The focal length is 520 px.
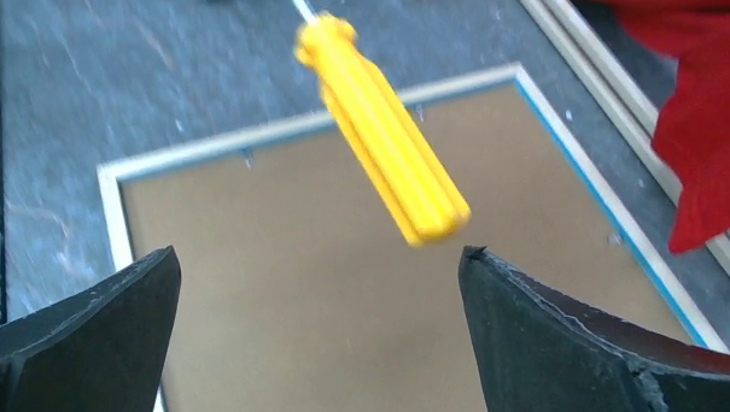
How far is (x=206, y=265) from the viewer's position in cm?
41.8

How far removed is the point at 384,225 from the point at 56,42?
15.80 inches

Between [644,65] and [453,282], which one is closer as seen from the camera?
[453,282]

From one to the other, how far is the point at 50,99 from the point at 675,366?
56.3 centimetres

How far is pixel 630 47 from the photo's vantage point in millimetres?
605

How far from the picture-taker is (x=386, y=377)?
0.392 metres

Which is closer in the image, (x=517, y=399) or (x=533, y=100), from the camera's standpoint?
(x=517, y=399)

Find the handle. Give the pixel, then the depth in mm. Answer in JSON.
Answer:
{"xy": [383, 131], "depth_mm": 133}

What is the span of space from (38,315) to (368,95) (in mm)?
90

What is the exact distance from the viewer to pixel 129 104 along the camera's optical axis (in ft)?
1.637

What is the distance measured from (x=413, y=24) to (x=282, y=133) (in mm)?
218

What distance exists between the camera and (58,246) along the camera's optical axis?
0.418m

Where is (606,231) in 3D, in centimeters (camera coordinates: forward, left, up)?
(48.1, -21.3, -2.3)

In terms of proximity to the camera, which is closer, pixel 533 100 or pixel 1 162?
pixel 1 162

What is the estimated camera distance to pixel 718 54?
1.296ft

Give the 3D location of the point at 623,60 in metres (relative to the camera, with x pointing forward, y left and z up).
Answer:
(0.595, -0.284, 0.161)

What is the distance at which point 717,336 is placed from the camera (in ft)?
1.425

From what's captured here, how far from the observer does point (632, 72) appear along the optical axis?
58.2 cm
